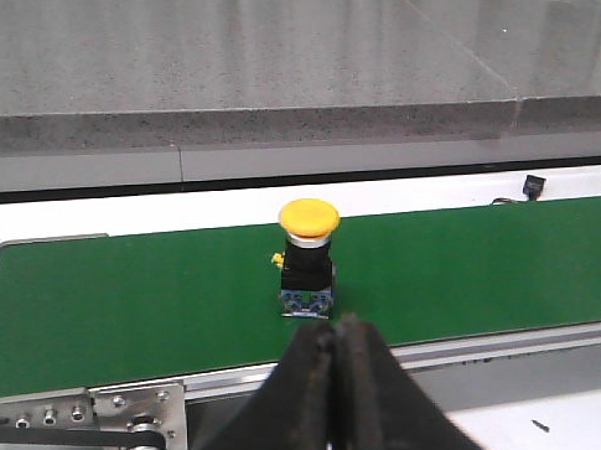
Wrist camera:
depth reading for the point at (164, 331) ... 39.0 centimetres
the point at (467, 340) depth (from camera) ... 39.0 centimetres
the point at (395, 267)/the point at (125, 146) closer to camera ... the point at (395, 267)
